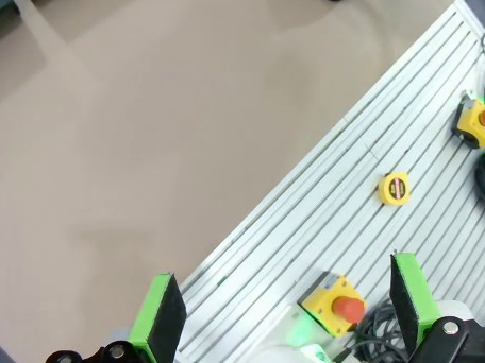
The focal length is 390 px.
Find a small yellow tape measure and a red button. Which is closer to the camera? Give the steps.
Small yellow tape measure: at (392, 188), depth ≈ 66.9 cm
Red button: at (348, 308), depth ≈ 52.2 cm
Comparison: 52.2 < 66.9
Answer: red button
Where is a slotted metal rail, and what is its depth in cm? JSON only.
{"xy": [322, 221], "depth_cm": 63.5}
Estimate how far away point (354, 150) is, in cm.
67.6
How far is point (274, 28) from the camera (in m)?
0.495
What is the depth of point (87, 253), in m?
0.373
